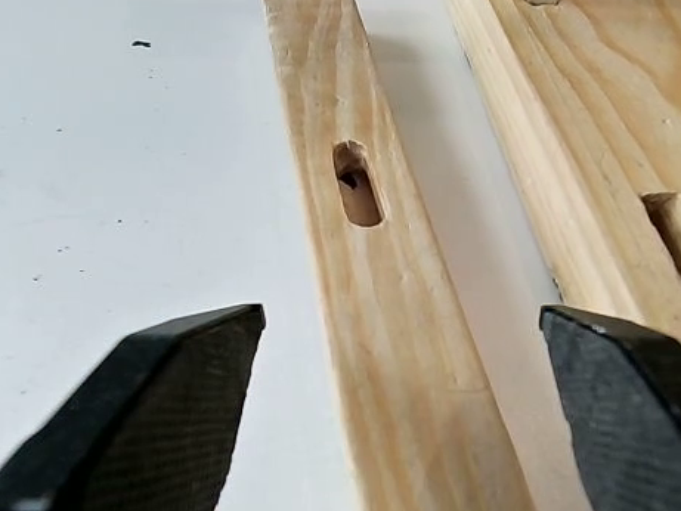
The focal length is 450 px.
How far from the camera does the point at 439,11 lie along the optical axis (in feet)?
0.721

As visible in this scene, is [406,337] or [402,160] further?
[402,160]

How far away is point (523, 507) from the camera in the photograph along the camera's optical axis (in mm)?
83

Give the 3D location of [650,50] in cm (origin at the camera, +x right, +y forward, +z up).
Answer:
(11.9, 16.4, 7.9)

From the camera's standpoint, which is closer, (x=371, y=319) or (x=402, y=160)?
(x=371, y=319)

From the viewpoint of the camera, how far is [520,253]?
5.50 inches

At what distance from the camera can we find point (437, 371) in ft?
0.326

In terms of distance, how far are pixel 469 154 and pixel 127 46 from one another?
0.142 m

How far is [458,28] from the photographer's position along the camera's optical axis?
0.203 m

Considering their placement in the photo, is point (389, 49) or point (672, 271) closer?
point (672, 271)

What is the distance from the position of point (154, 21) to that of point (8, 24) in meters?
0.056

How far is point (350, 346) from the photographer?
103 mm

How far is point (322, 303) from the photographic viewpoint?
0.362 ft

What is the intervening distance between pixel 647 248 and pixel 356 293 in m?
0.080

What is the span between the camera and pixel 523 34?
167mm

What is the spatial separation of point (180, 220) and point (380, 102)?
7.4cm

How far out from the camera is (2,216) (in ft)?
0.489

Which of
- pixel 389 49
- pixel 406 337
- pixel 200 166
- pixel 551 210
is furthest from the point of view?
pixel 389 49

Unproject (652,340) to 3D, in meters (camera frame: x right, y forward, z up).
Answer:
(0.047, 0.062, -0.013)

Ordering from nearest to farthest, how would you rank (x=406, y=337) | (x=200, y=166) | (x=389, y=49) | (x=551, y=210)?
1. (x=406, y=337)
2. (x=551, y=210)
3. (x=200, y=166)
4. (x=389, y=49)

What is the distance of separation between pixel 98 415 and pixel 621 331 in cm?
7.5

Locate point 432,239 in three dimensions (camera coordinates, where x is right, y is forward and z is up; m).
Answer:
(0.025, 0.119, 0.004)
